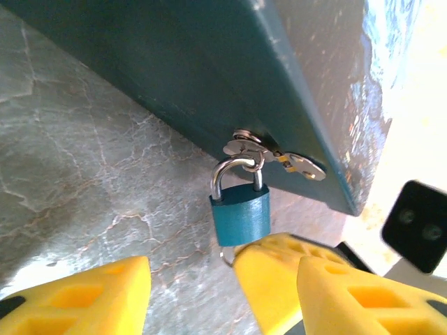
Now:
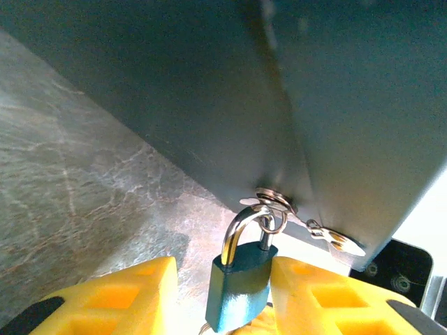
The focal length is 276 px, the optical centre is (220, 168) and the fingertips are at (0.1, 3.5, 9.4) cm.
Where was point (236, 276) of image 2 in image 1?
[227, 208]
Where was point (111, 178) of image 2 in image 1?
[129, 136]
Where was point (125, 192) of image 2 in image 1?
[142, 149]
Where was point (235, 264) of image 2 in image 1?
[224, 199]
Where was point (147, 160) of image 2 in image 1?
[157, 123]
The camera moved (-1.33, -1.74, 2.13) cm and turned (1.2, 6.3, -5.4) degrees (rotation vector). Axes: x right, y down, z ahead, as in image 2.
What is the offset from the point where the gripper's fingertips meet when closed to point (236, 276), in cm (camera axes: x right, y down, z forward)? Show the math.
In image 1: (227, 208)
Lens distortion: small
Without the rotation = (227, 208) rotated by (-1.2, -6.3, 5.4) degrees = (193, 213)
Parallax in y = 213 - 276 = -63 px
Pixels from centre = 213 - 168 = 45 px
Depth = (focal length * move down - pixels from centre * move ahead) / parallax = (276 * (-1.74) - 45 * 2.13) / (-63) = (-480.24 - 95.85) / (-63) = -576.09 / (-63) = 9.1 cm
Right of the camera = (x - centre x) * depth / focal length = (236 - 220) * 9.1 / 276 = 0.5 cm
Down from the camera = (y - centre y) * depth / focal length = (276 - 168) * 9.1 / 276 = 3.6 cm
Offset = (right, down, depth) - fingertips = (0.5, 3.6, 9.1) - (0.1, 3.5, 9.4) = (0.4, 0.1, -0.3) cm
Is that point where the fingertips would close? yes
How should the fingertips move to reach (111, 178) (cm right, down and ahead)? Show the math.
In image 1: (129, 136)
Lens distortion: small
Without the rotation = (129, 136) rotated by (-1.2, -6.3, 5.4) degrees = (98, 130)
Parallax in y = 130 - 178 = -48 px
Pixels from centre = 130 - 168 = -38 px
Depth = (focal length * move down - pixels from centre * move ahead) / parallax = (276 * (-1.74) - (-38) * 2.13) / (-48) = (-480.24 - (-80.94)) / (-48) = -399.3 / (-48) = 8.3 cm
Right of the camera = (x - centre x) * depth / focal length = (111 - 220) * 8.3 / 276 = -3.3 cm
Down from the camera = (y - centre y) * depth / focal length = (178 - 168) * 8.3 / 276 = 0.3 cm
Offset = (right, down, depth) - fingertips = (-3.3, 0.3, 8.3) - (0.1, 3.5, 9.4) = (-3.4, -3.2, -1.1) cm
Is that point where the fingertips would close? no
